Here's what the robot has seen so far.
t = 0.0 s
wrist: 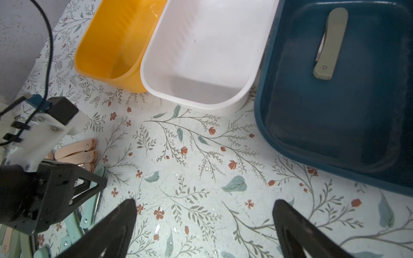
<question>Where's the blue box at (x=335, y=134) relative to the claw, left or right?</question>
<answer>Right</answer>
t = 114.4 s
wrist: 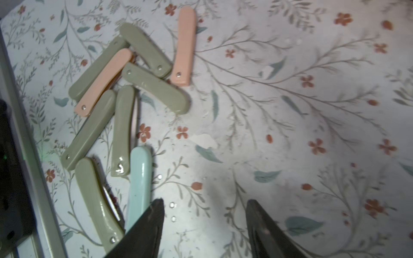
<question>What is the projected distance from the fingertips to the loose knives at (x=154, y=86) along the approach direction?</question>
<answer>109 millimeters</answer>
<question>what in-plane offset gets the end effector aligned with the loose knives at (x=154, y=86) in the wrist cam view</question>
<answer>61 millimeters to the left, then 50 millimeters up</answer>
